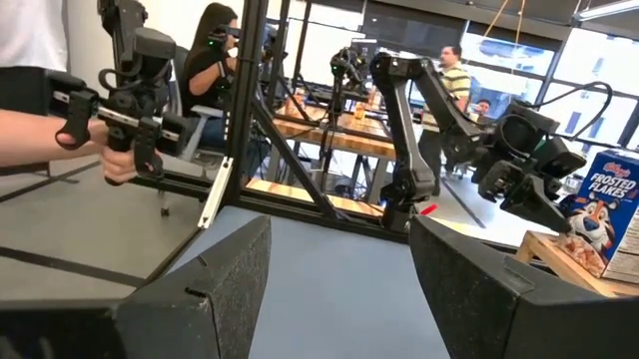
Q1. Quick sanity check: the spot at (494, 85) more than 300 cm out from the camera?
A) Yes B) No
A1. A)

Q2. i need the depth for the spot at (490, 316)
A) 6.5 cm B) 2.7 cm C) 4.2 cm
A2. A)

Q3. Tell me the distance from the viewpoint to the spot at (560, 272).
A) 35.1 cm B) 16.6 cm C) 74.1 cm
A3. A)

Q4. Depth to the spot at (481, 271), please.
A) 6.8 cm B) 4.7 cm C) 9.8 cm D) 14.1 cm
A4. A)

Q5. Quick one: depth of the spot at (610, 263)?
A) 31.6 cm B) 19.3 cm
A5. A)

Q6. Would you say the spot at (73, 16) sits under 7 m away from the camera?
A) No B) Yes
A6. B)

